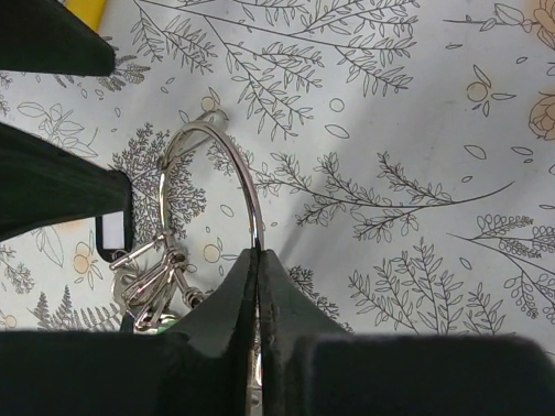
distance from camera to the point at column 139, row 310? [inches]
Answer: 8.6 in.
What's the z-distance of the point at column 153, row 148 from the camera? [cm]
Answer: 21.6 cm.
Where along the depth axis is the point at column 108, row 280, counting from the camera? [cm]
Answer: 22.9 cm.
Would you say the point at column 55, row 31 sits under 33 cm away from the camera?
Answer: Yep.
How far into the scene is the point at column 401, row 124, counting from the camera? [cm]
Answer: 18.0 cm.
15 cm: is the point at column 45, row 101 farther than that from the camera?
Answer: Yep.
